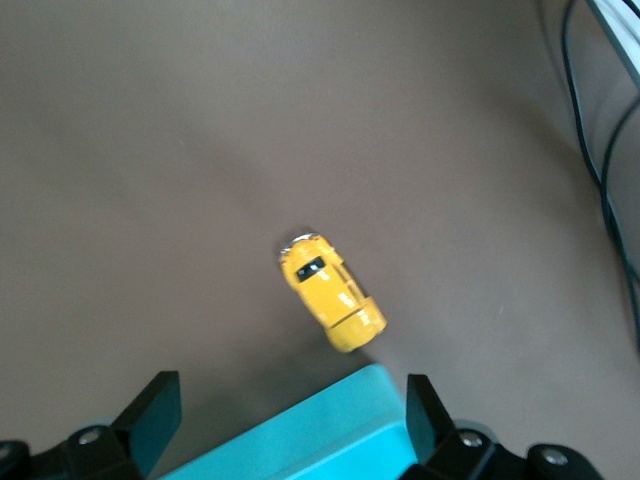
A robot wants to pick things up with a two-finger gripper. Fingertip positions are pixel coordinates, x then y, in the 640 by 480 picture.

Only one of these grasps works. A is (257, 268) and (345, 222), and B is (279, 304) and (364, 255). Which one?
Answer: B

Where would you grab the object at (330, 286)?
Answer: [[301, 310], [361, 270]]

